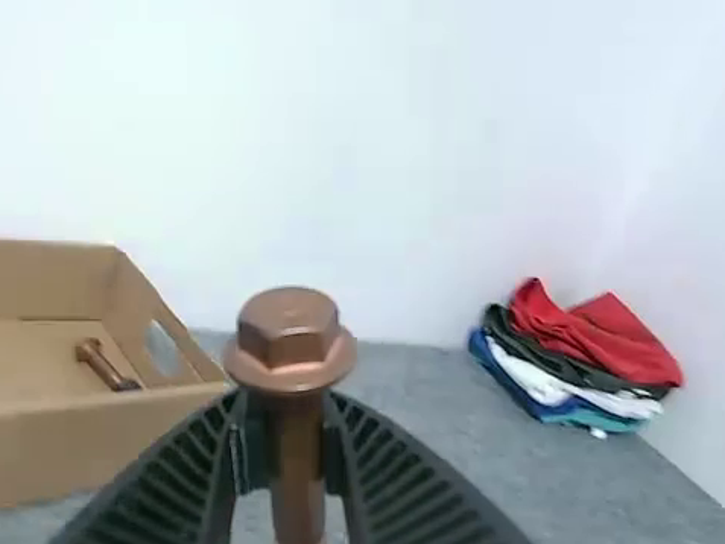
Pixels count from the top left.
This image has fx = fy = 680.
[request] Looking at this photo, what's the depth of pixel (713, 363)?
[reply] Approx. 28.2 inches.
[request] Pixel (114, 517) or pixel (224, 234): which one is nearer the camera?
[reply] Pixel (114, 517).
[request] Is pixel (701, 79) nearer to the point the photo was taken from than pixel (414, 420)? Return a boolean.
[reply] False
[request] how far pixel (701, 79) from pixel (414, 420)
[reply] Approx. 18.9 inches.
[request] Camera-to-pixel (389, 497) range?
[reply] Approx. 3.8 inches.
